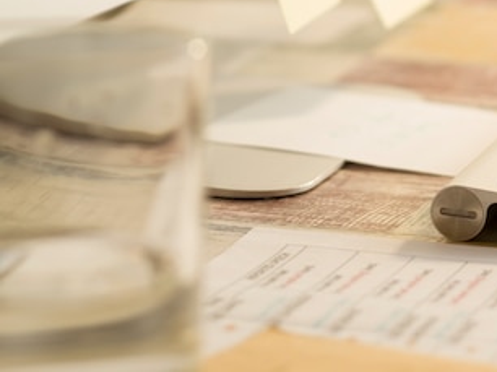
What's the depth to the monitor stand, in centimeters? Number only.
72.2

